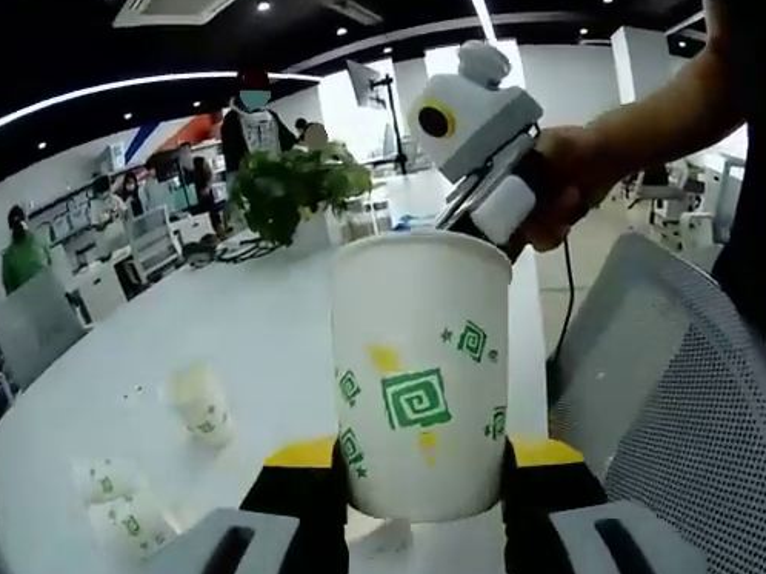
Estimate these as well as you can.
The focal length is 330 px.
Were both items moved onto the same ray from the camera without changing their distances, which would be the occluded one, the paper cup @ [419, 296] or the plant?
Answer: The plant
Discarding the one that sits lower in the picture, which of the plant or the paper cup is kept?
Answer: The plant
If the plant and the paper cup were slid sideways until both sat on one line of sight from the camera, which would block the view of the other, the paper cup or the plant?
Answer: The paper cup
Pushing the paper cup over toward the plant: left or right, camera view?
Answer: Left
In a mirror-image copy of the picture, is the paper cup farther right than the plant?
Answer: No
